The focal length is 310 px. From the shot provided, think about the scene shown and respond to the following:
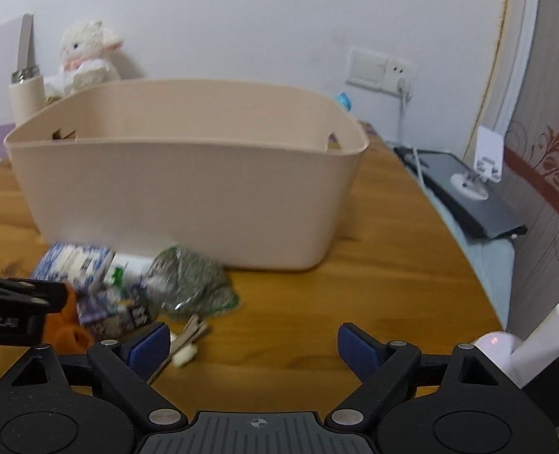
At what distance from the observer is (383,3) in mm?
531

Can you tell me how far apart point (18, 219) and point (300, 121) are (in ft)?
1.182

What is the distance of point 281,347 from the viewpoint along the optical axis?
0.205 m

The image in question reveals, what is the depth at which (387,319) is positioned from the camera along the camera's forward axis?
0.239 metres

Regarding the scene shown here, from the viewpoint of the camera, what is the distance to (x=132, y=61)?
58.8cm

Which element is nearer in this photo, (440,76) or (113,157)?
(113,157)

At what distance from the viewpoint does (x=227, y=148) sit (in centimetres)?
17.5

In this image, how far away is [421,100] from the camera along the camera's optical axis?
0.678 metres

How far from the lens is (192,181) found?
18.8 centimetres

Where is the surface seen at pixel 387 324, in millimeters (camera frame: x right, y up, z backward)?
(90, -78, -235)

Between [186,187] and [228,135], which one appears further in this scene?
[228,135]

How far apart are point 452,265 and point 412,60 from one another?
552 mm

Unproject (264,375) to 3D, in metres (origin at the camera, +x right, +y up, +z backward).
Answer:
(-0.009, -0.097, -0.186)

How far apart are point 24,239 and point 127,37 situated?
54.8cm

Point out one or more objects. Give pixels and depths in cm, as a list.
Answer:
- green bag (193, 284): 20.3 cm
- wall outlet (381, 68): 63.0 cm

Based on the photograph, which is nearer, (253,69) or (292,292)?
(292,292)

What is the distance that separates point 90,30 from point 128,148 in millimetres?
544

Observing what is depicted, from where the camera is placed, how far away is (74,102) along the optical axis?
10.93 inches
